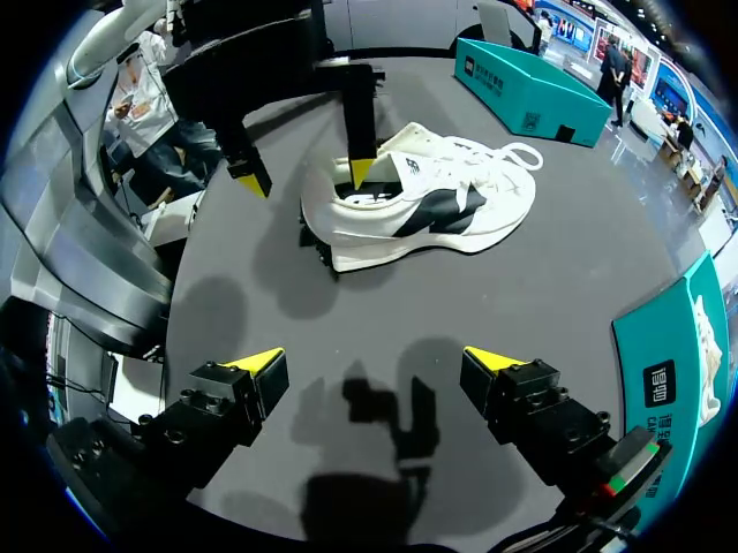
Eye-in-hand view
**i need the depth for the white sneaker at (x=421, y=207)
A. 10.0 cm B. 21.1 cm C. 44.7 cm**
B

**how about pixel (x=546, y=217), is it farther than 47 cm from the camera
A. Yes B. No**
B

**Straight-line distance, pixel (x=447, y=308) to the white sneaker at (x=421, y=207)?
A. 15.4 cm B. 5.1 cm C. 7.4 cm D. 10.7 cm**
D

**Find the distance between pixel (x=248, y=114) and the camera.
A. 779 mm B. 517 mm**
B

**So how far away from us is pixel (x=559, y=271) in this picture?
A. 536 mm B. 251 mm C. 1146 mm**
B

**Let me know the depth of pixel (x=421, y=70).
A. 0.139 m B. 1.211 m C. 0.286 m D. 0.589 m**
D

